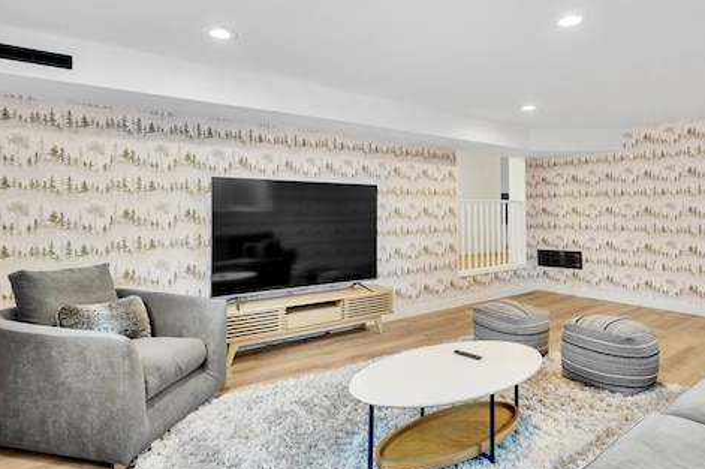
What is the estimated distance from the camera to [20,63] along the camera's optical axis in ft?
8.52

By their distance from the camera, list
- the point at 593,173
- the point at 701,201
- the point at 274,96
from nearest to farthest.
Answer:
the point at 274,96
the point at 701,201
the point at 593,173

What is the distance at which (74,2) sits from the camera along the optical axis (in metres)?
2.26

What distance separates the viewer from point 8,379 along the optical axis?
2227mm

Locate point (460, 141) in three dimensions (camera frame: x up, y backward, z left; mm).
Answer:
(1082, -5045, -1252)

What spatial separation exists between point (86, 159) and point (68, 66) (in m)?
0.79

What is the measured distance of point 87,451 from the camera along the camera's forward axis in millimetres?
2187

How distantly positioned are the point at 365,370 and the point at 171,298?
4.87 feet

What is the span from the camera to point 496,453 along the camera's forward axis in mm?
2231

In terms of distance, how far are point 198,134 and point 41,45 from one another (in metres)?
1.30

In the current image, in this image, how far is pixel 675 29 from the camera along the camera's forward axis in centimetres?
258

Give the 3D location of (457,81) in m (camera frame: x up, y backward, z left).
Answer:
(1.29, -3.64, -0.88)

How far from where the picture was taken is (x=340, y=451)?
2.26 m

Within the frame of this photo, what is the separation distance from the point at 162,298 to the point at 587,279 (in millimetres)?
5711

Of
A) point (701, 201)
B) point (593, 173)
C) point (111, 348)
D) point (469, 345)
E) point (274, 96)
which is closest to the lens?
point (111, 348)

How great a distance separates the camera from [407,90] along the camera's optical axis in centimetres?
390

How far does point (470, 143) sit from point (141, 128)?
3.53 metres

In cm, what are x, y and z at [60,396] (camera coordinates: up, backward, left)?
(-79, -219, 143)

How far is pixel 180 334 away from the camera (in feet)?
9.60

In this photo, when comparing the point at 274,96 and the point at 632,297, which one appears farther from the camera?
the point at 632,297

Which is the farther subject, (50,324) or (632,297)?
(632,297)

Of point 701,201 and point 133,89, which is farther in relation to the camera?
point 701,201

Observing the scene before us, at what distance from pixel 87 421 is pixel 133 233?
66.5 inches
